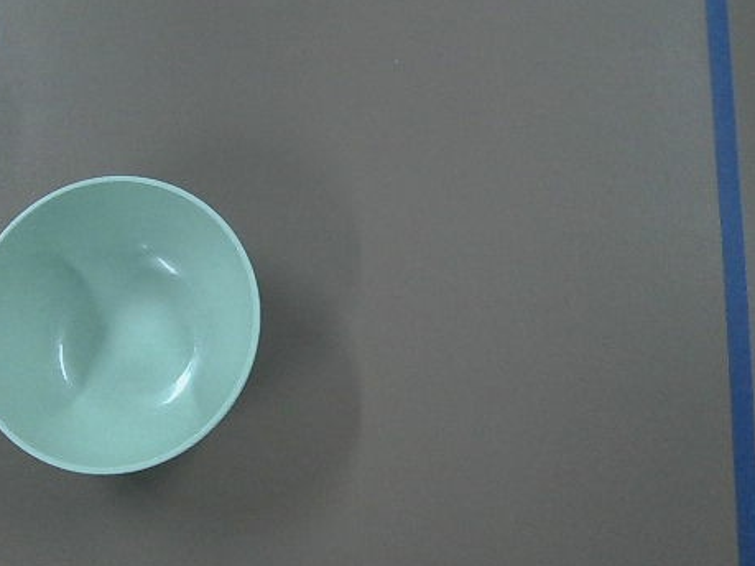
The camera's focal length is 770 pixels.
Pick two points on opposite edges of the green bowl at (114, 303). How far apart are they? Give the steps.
True span: about 13.3 cm
Edges: (112, 176), (112, 473)
Apparent span = 473 - 176 = 297 px
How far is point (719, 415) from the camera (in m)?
0.356
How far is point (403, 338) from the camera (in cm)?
37.9
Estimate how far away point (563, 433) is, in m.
0.362
